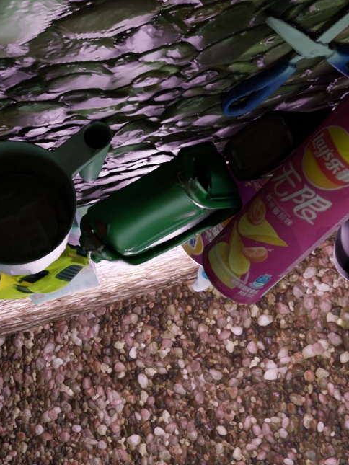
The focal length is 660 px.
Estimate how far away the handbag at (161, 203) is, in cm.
57.6
